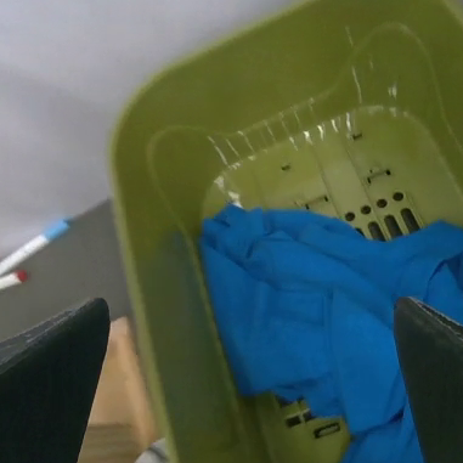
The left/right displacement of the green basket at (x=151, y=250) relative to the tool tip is 0.079 m to the left.
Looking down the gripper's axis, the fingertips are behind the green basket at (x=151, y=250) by 0.143 m.
